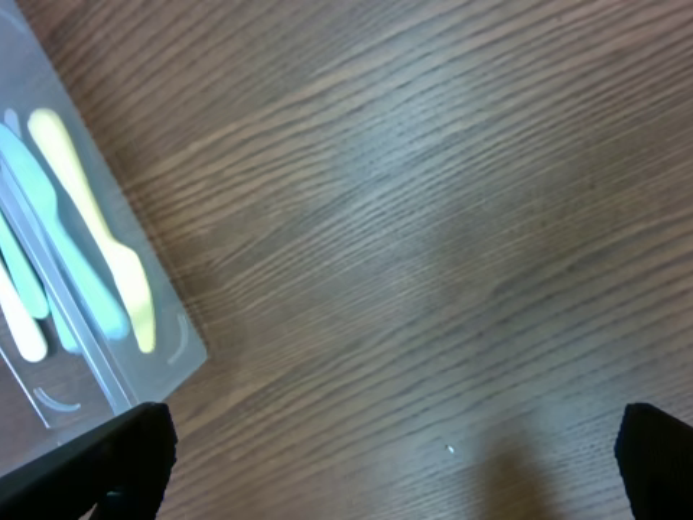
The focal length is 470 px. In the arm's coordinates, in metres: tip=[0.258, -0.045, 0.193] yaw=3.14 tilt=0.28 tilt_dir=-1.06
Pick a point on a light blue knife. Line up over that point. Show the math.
Light blue knife: at (101, 305)
Going straight down, the gripper lands at: (435, 254)
Gap right in the picture ≈ -0.231 m
Gap up in the picture ≈ -0.041 m
Picture right, in the arm's axes = (cos(yaw), sin(yaw)) = (cos(3.14), sin(3.14)) = (-1.000, 0.002)
Picture up, in the arm's axes = (-sin(yaw), cos(yaw)) = (-0.002, -1.000)
Move = gap right × picture right + gap up × picture up = -0.231 × (-1.000, 0.002) + (-0.041) × (-0.002, -1.000) = (0.231, 0.041) m
New position = tip + move = (0.258, -0.045) + (0.231, 0.041) = (0.489, -0.004) m
Length of the move = √(0.231² + 0.041²) = 0.235 m
Already lined up (within 0.02 m)? 0.235 ≥ 0.02, so no
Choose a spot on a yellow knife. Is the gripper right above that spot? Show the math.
Yellow knife: at (44, 124)
Going straight down, the gripper lands at: (435, 254)
Gap right in the picture ≈ -0.257 m
Gap up in the picture ≈ 0.081 m
Picture right, in the arm's axes = (cos(yaw), sin(yaw)) = (cos(3.14), sin(3.14)) = (-1.000, 0.002)
Picture up, in the arm's axes = (-sin(yaw), cos(yaw)) = (-0.002, -1.000)
Move = gap right × picture right + gap up × picture up = -0.257 × (-1.000, 0.002) + 0.081 × (-0.002, -1.000) = (0.257, -0.082) m
New position = tip + move = (0.258, -0.045) + (0.257, -0.082) = (0.515, -0.127) m
Length of the move = √(0.257² + (-0.082)²) = 0.270 m
Lined up (within 0.02 m)? 0.270 ≥ 0.02, so no
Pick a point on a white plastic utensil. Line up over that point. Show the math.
White plastic utensil: at (22, 325)
Going straight down, the gripper lands at: (435, 254)
Gap right in the picture ≈ -0.302 m
Gap up in the picture ≈ -0.061 m
Picture right, in the arm's axes = (cos(yaw), sin(yaw)) = (cos(3.14), sin(3.14)) = (-1.000, 0.002)
Picture up, in the arm's axes = (-sin(yaw), cos(yaw)) = (-0.002, -1.000)
Move = gap right × picture right + gap up × picture up = -0.302 × (-1.000, 0.002) + (-0.061) × (-0.002, -1.000) = (0.302, 0.060) m
New position = tip + move = (0.258, -0.045) + (0.302, 0.060) = (0.560, 0.015) m
Length of the move = √(0.302² + 0.060²) = 0.308 m
Already lined up (within 0.02 m)? 0.308 ≥ 0.02, so no
